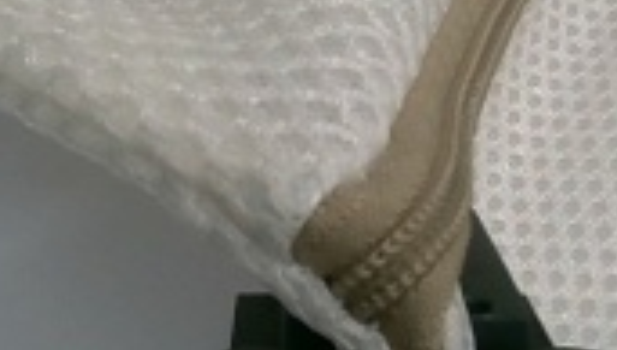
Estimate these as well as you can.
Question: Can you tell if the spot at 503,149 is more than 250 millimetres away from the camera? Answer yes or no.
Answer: No.

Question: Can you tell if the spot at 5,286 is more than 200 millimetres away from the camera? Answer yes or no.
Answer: No.

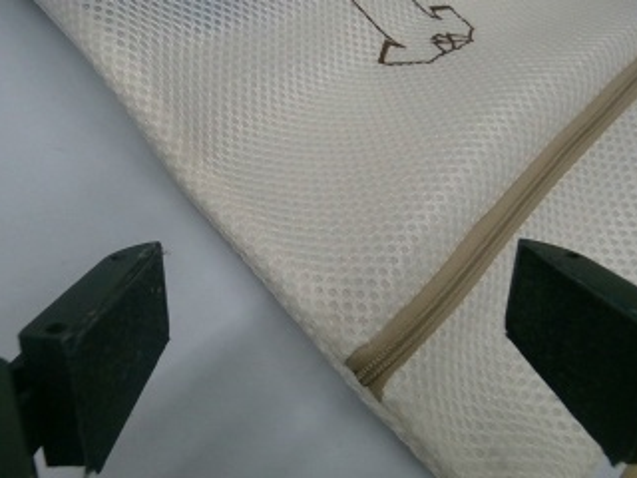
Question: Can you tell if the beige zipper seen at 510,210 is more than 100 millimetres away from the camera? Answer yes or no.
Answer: Yes.

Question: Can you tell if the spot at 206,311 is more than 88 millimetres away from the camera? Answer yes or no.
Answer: Yes.

